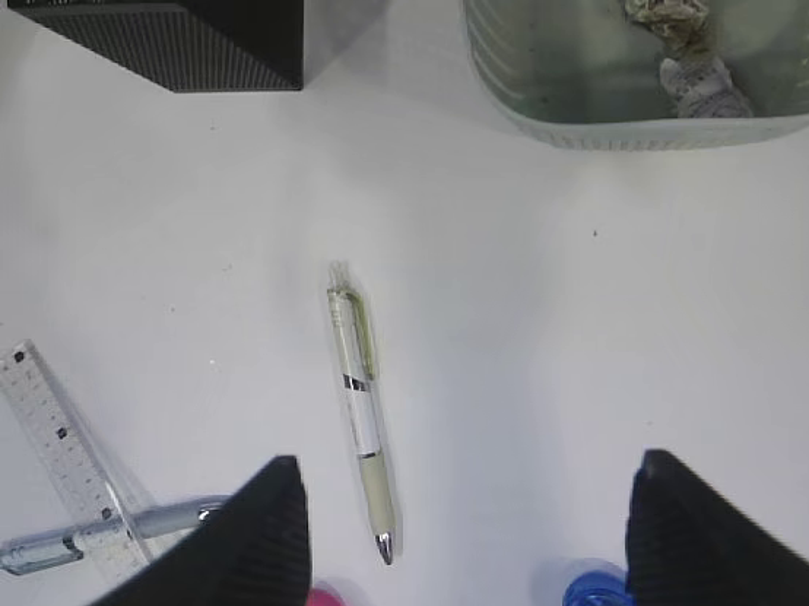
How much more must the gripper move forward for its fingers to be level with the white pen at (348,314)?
22.5 centimeters

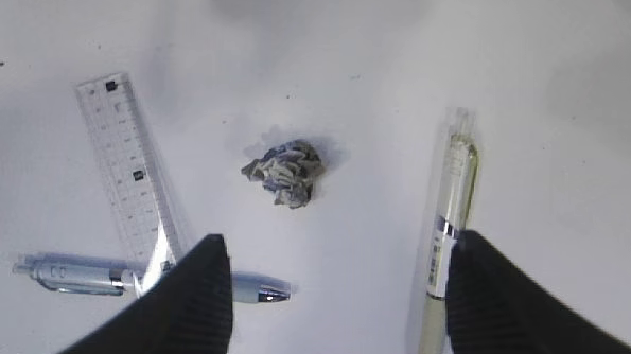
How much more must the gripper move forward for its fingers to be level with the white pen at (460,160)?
13.2 centimeters

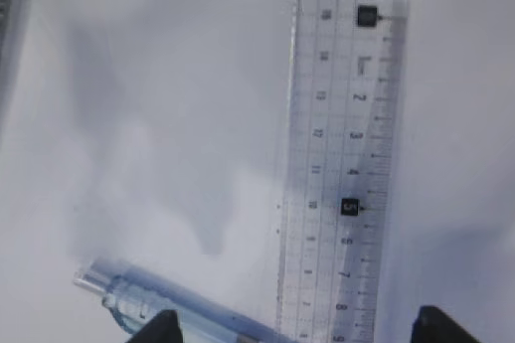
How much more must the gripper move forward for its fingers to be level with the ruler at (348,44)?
3.7 centimeters

